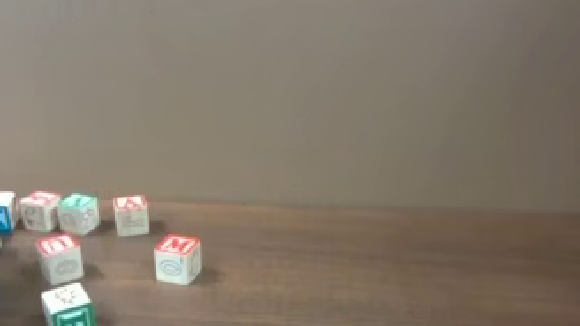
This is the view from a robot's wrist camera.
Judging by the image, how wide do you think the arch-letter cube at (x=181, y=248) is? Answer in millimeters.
39
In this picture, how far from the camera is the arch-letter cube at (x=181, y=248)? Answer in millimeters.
482
